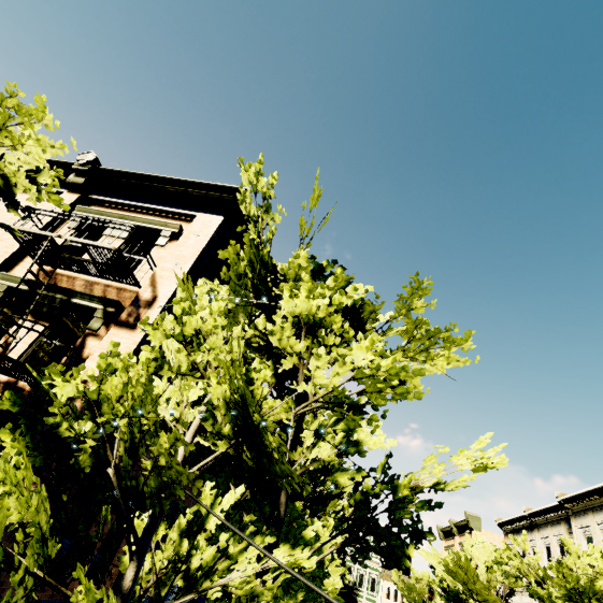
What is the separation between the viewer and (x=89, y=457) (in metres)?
4.49

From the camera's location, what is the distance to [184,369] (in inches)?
195

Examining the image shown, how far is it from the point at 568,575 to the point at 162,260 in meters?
17.5

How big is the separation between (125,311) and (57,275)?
9.34 ft

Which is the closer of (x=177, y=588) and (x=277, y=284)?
(x=277, y=284)

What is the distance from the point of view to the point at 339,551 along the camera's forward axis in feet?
72.0

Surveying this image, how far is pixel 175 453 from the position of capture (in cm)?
407

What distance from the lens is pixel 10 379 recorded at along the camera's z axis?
716cm

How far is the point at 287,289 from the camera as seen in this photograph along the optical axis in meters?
4.76

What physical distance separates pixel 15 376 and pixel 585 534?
2802cm

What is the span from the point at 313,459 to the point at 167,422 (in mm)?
5372

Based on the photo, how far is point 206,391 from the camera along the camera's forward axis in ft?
19.4

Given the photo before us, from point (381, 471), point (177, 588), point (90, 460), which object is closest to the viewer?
point (90, 460)

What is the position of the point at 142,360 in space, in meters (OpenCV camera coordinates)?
(-2.25, 0.83, 4.79)

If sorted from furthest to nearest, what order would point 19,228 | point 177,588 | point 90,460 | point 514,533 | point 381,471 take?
point 514,533, point 177,588, point 19,228, point 381,471, point 90,460

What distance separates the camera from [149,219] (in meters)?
10.1

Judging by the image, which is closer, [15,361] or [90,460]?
[90,460]

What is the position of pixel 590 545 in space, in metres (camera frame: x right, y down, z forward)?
(10.76, 9.08, 13.58)

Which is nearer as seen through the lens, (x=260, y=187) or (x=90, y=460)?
(x=90, y=460)

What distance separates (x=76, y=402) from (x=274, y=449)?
457 centimetres

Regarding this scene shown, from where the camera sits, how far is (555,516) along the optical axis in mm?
23449

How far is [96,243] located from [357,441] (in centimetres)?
697

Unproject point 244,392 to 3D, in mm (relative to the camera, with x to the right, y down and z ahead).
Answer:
(-740, 1168, 4436)
